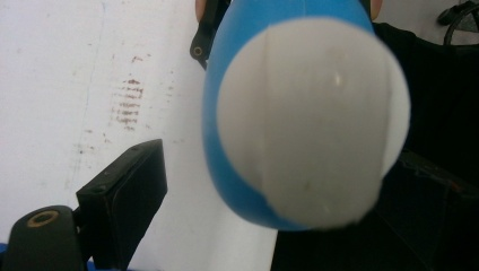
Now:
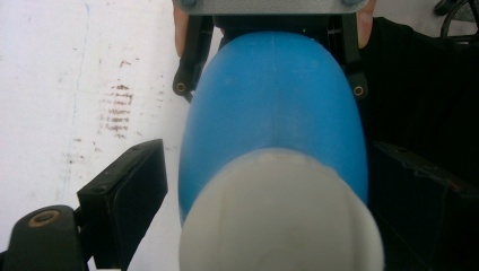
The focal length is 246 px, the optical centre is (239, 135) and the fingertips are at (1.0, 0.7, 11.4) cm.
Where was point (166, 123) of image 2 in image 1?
[174, 117]
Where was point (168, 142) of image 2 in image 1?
[175, 136]
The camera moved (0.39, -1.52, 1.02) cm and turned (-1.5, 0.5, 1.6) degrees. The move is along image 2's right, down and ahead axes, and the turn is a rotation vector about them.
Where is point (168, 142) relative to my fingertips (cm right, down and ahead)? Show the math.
Same point in image 1: (175, 136)
Lens distortion: small
With the camera's turn undone = (175, 136) rotated by (1.5, -0.5, -1.6) degrees = (173, 131)
Shift in y = 131 - 142 = -11 px
Pixels from centre = 131 - 135 = -4 px
Depth = (focal length × move down - pixels from centre × move ahead) / shift = (246 × (-1.52) - (-4) × 1.02) / (-11) = (-373.92 - (-4.08)) / (-11) = -369.84 / (-11) = 33.6 cm
Right of the camera = (x - centre x) × depth / focal length = (168 - 239) × 33.6 / 246 = -9.7 cm
Down from the camera = (y - centre y) × depth / focal length = (142 - 135) × 33.6 / 246 = 1.0 cm
From the fingertips = (right, down, depth) - fingertips = (-9.7, 1.0, 33.6) - (1.0, 0.7, 11.4) = (-10.7, 0.3, 22.2) cm
Between the fingers? no
